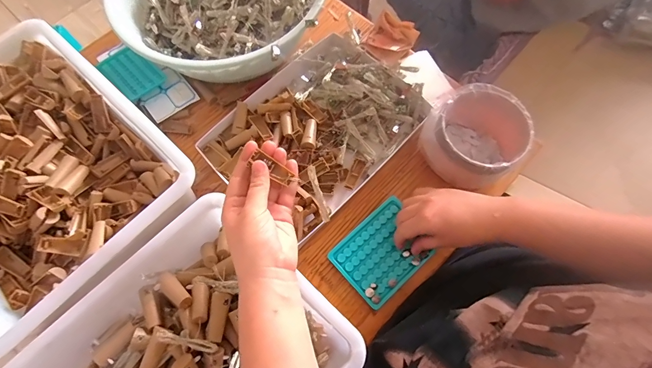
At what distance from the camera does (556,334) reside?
24.6 cm

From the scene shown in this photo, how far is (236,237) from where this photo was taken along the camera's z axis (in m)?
0.300

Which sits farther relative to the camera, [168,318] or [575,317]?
[168,318]

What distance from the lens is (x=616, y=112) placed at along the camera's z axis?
0.660 meters

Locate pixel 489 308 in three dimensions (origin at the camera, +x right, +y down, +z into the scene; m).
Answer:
(0.165, 0.125, 0.341)

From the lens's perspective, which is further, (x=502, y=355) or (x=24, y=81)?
(x=24, y=81)

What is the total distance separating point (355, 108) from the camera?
1.670ft

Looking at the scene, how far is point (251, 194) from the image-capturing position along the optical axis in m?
0.316

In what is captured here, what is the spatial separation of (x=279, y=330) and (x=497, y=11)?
0.840 meters

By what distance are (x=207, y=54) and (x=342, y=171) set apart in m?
0.262

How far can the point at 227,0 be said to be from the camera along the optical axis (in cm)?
50.8

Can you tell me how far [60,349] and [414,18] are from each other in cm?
94.3

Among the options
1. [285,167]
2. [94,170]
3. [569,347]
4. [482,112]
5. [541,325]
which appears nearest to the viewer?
[569,347]

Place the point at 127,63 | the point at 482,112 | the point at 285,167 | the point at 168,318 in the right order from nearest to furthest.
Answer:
the point at 285,167 < the point at 168,318 < the point at 482,112 < the point at 127,63

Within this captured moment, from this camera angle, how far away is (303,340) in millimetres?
296

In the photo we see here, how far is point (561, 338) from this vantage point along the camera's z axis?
0.240 meters

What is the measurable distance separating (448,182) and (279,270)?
301mm

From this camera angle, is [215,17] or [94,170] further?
[215,17]

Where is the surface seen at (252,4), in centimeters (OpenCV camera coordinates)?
(-11.2, -26.8, 49.8)

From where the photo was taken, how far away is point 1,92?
432mm

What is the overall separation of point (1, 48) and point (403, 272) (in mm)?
632

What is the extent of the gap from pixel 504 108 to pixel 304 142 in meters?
0.279

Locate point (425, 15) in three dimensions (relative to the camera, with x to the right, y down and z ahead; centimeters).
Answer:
(23.9, -40.6, 82.2)
